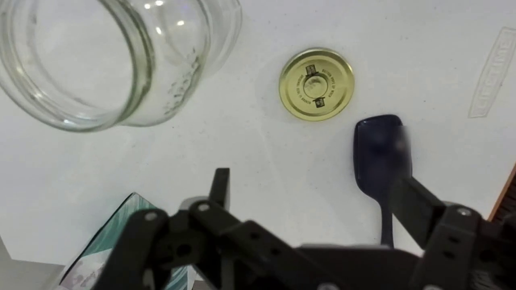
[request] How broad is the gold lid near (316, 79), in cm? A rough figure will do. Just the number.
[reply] 7
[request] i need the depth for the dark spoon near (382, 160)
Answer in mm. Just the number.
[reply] 279
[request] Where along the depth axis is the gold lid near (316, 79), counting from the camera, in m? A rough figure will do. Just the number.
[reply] 0.26
